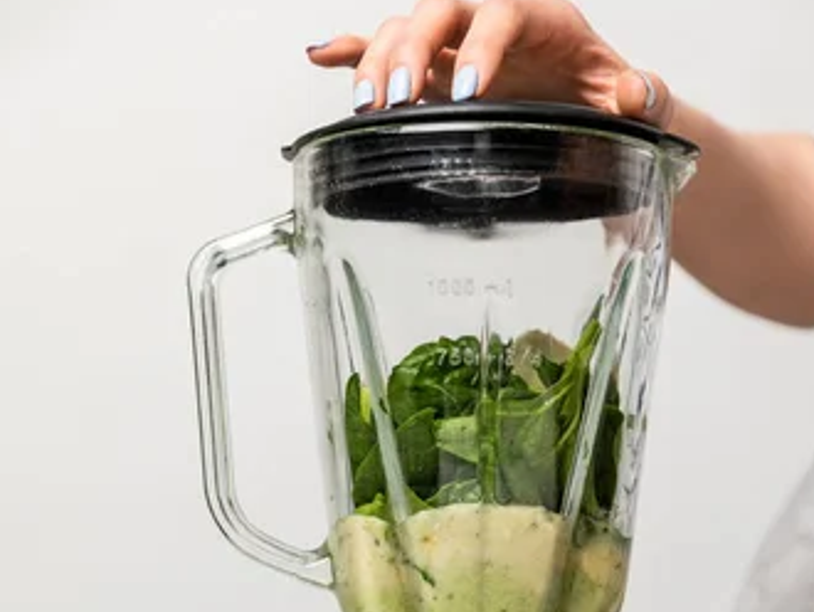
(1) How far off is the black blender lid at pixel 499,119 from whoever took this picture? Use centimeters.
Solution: The depth is 98.5 centimeters.
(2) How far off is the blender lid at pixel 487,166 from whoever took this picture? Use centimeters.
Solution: The depth is 99.8 centimeters.
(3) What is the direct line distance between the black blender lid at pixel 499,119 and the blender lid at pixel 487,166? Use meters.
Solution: That's roughly 0.019 meters.
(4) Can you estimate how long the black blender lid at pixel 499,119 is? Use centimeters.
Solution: I'd put the black blender lid at pixel 499,119 at 14.3 centimeters.
